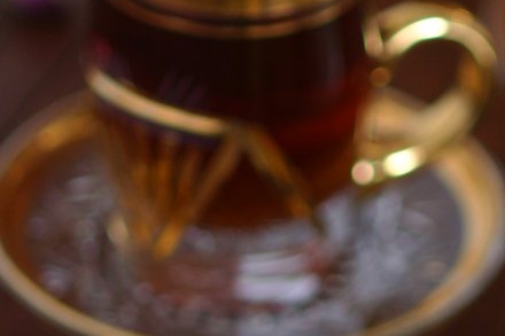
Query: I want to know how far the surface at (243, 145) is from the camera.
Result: about 47.7 centimeters
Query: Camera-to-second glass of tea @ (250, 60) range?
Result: about 46.8 centimeters
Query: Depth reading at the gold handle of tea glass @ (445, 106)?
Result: about 51.7 centimeters
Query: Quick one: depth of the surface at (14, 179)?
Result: about 52.4 centimeters
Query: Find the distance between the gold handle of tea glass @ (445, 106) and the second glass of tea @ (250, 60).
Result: about 6.0 centimeters
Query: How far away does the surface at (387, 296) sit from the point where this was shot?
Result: about 50.3 centimeters
